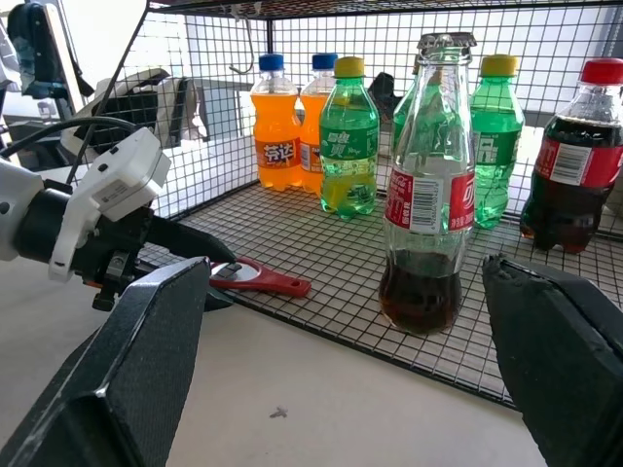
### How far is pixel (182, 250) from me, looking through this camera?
29.6 cm.

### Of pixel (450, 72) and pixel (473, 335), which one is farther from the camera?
Pixel (473, 335).

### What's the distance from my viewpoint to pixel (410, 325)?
24.9 cm.

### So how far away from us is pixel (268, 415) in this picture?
20.5 cm.

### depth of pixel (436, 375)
22.6 cm.

